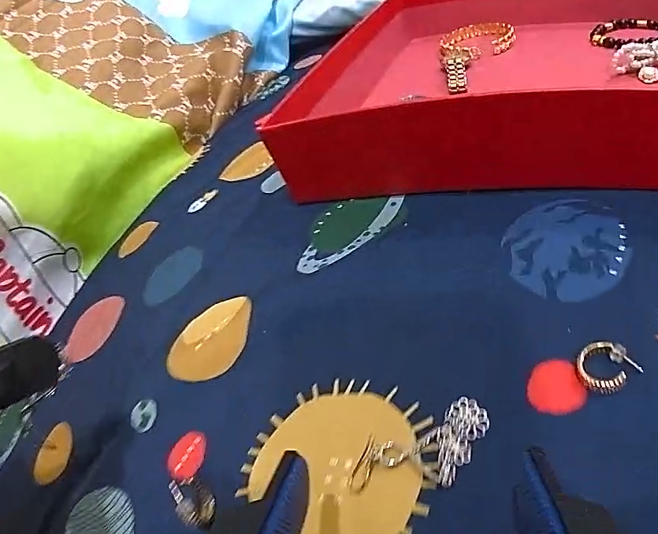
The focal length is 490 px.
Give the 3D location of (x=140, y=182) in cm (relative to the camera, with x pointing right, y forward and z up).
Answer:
(-15.3, 37.2, 7.1)

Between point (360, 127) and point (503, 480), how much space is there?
152mm

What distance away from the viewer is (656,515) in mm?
95

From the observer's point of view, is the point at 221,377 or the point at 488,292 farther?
the point at 221,377

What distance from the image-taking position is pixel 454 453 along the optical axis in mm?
135

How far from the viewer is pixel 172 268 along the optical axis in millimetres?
274

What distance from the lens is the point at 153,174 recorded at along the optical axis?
1.254 ft

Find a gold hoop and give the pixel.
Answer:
(602, 366)

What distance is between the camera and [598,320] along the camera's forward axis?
0.14m

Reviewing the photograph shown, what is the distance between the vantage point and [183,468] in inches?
6.76

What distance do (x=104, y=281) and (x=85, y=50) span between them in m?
0.25

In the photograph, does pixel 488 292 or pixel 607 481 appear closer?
pixel 607 481

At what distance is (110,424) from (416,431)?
0.15m

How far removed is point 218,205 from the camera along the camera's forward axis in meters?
0.30

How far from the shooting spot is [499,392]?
143mm

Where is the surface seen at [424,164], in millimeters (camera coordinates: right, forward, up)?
(41, 209, 46)

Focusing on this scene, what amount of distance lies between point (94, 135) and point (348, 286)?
0.887 ft

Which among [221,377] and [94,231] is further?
[94,231]
